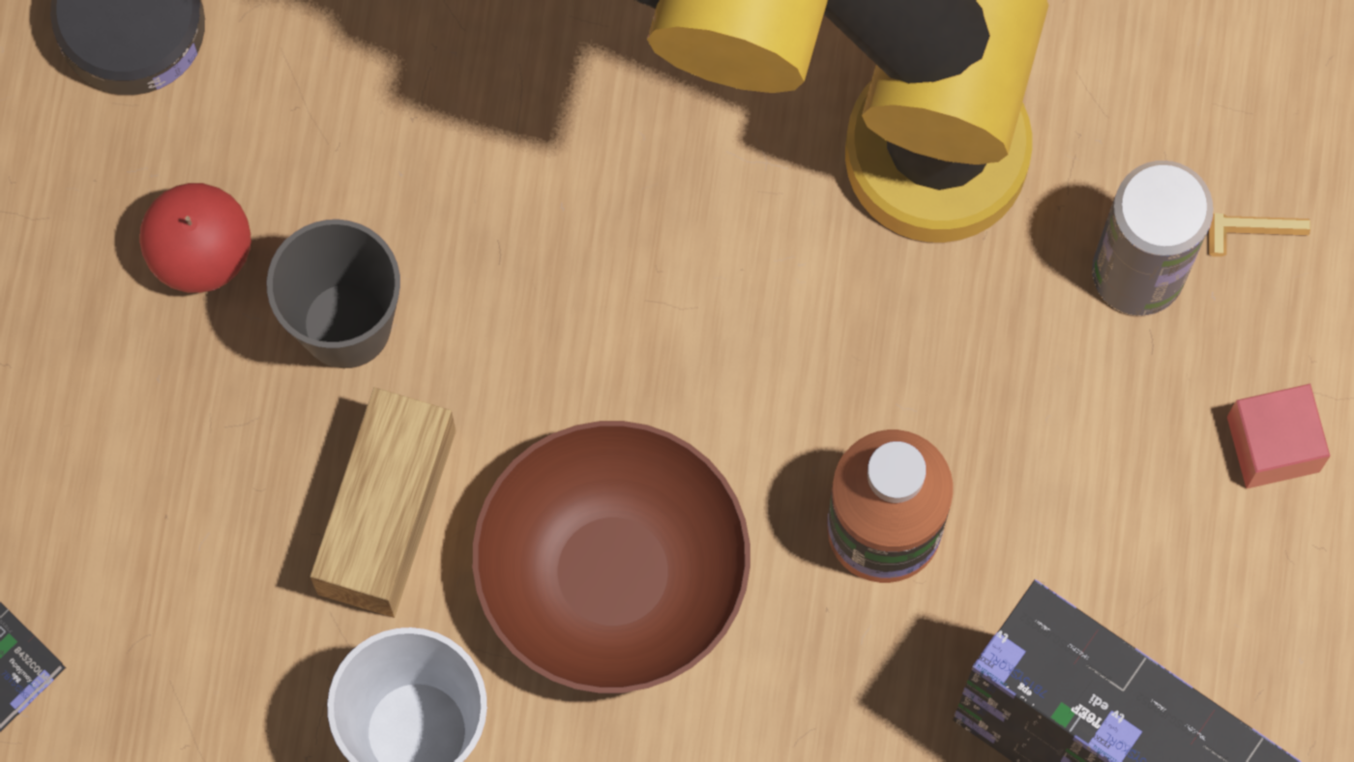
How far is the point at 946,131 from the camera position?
2216 mm

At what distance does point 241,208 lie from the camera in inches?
92.99

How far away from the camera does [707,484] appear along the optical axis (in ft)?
7.627

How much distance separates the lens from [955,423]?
236.7 cm

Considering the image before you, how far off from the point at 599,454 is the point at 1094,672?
0.330 m

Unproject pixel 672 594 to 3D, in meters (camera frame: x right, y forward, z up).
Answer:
(-0.002, 2.339, -0.118)

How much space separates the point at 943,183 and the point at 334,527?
1.275ft

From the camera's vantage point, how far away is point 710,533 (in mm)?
2333

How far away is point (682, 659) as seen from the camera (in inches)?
90.69

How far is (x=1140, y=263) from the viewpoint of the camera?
227.9cm

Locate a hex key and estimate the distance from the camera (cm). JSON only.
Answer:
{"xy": [1251, 226], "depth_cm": 238.6}

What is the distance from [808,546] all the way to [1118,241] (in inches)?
9.71

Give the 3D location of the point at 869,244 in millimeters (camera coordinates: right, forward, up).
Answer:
(109, 2393, 78)

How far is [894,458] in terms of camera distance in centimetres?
221.6

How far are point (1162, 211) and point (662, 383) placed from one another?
305 mm
